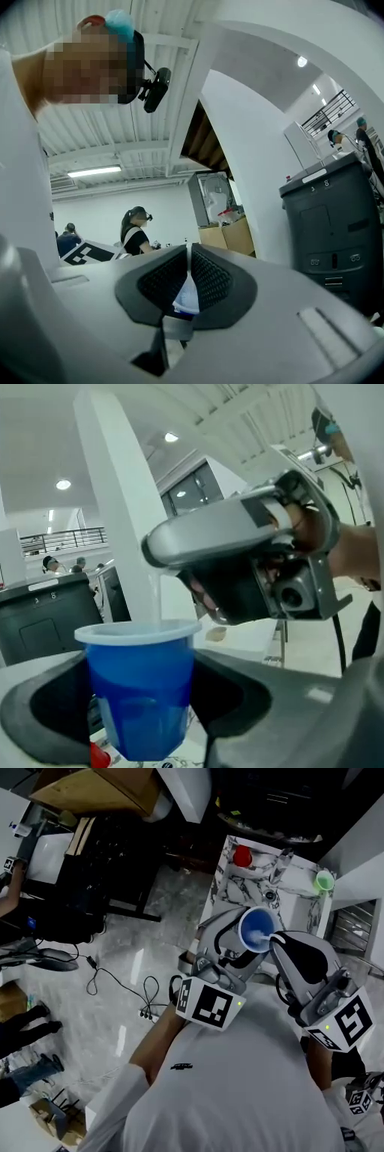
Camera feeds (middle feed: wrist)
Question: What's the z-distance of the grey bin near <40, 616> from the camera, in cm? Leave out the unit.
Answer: 40.9

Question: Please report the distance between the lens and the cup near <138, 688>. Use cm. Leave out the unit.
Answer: 7.2

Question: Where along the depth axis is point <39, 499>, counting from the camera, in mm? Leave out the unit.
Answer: 2774

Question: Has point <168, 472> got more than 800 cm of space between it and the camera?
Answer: nope

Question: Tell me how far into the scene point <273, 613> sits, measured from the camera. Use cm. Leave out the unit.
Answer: 14.2

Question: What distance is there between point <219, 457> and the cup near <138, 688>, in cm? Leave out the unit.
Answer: 286.9

